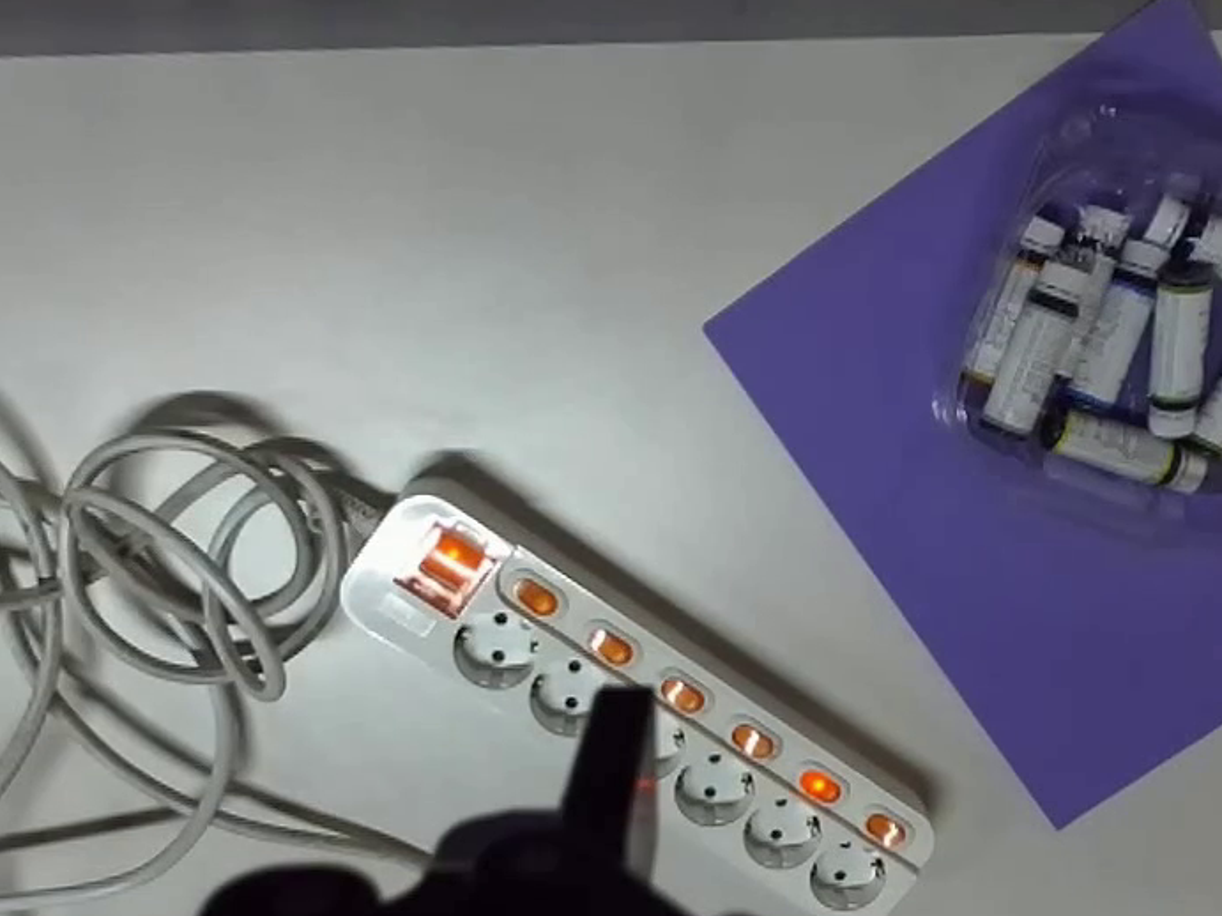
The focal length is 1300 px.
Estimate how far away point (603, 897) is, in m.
0.111
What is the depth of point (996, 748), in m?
0.680
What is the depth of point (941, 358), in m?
0.609
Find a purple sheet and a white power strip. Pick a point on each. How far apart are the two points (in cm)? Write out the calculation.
Purple sheet: pixel (1109, 656), depth: about 66.8 cm
White power strip: pixel (513, 618), depth: about 60.8 cm
Offset across the image: about 29.6 cm
Depth offset = 66.8 - 60.8 = 6.0 cm
Total distance = sqrt(offset across the image^2 + depth offset^2) = sqrt(29.6^2 + 6.0^2) = 30.2 cm
